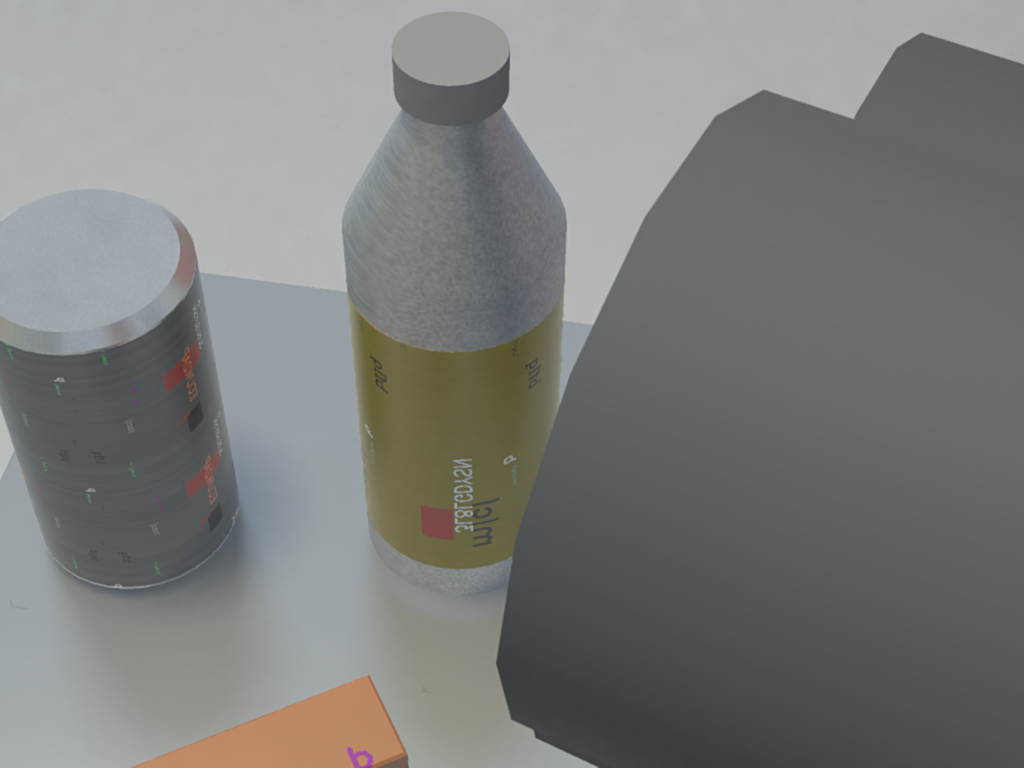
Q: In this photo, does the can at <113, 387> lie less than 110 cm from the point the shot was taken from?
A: Yes.
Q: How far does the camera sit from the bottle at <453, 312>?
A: 47.1 cm.
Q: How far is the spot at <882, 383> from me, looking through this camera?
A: 22.2 cm.
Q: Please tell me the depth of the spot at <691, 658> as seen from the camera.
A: 23.2 cm.
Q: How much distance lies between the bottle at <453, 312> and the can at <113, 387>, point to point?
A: 10.2 cm.
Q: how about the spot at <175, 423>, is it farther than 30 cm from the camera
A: Yes.
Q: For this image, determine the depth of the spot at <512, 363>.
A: 49.3 cm.
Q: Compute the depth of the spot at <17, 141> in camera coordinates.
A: 201.1 cm.
